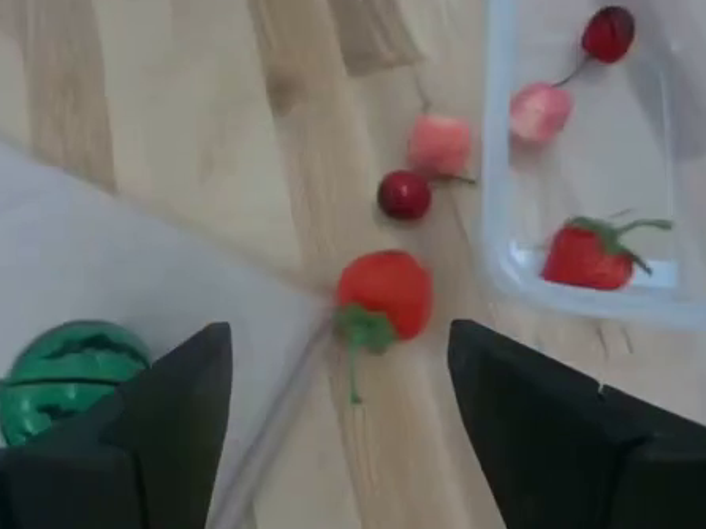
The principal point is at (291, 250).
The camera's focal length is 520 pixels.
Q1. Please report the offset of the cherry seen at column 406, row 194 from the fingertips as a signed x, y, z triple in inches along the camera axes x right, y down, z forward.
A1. (1.6, -1.7, 4.8)

